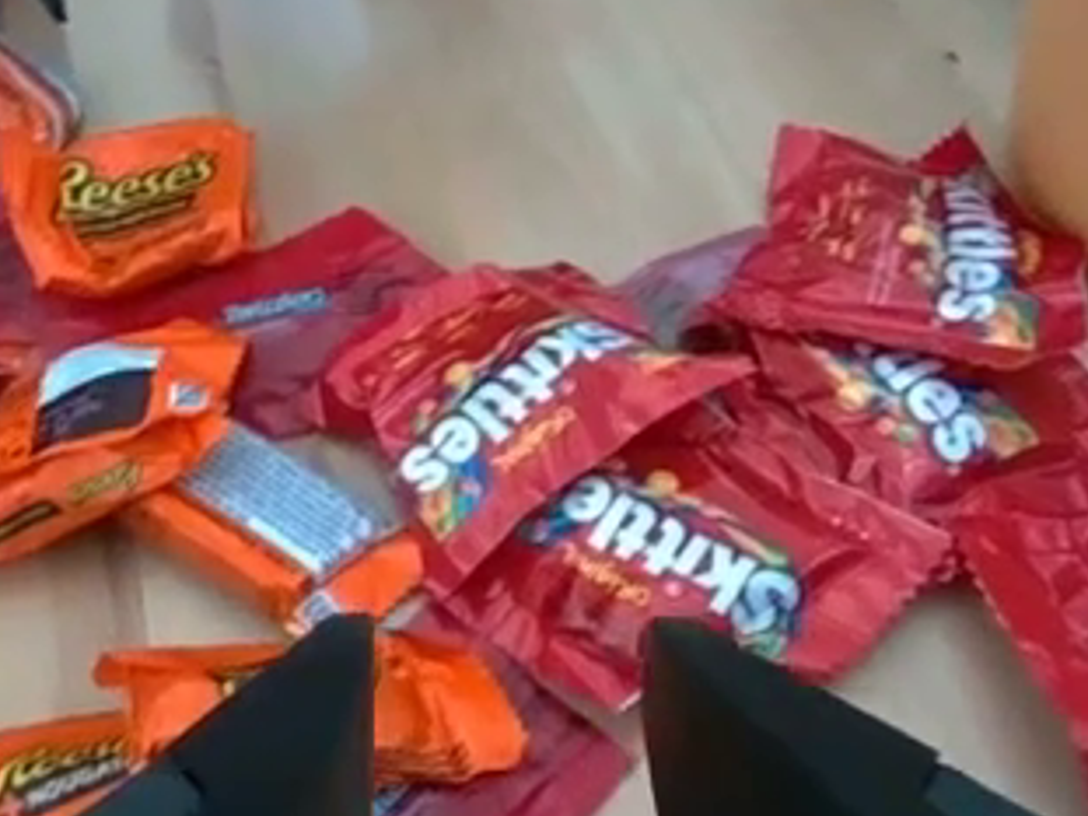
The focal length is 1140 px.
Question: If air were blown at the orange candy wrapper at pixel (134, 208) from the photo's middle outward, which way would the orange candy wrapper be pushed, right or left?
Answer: left

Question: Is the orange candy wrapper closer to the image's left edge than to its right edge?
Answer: yes

